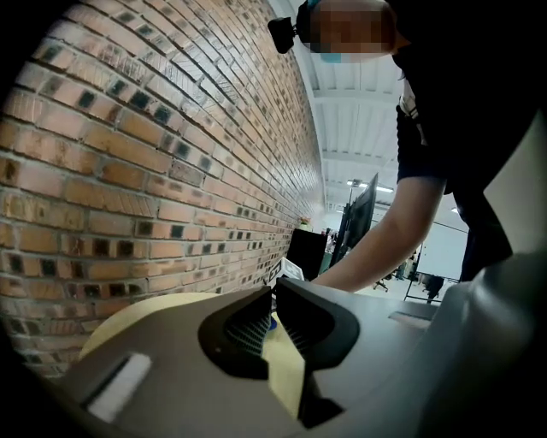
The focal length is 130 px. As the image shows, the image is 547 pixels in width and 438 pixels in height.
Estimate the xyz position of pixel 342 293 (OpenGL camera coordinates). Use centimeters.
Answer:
(5.0, -5.6, -8.0)

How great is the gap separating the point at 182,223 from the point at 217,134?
33.5cm

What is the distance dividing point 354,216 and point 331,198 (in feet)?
10.162

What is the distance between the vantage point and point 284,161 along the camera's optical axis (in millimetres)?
940

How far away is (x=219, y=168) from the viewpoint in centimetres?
45.2

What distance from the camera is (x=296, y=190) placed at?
1.358 metres

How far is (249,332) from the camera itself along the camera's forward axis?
0.235 ft

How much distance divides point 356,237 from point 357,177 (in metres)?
3.229

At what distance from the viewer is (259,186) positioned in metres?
0.724

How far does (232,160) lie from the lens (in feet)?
1.642

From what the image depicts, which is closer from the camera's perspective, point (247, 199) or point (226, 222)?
point (226, 222)

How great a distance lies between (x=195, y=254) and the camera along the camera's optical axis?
430 mm

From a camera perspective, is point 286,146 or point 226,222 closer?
point 226,222

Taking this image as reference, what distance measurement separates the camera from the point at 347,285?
0.837 ft

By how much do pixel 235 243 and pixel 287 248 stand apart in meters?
1.020

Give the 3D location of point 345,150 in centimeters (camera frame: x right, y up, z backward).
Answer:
(165.4, 152.1, -255.6)

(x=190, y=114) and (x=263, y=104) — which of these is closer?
(x=190, y=114)
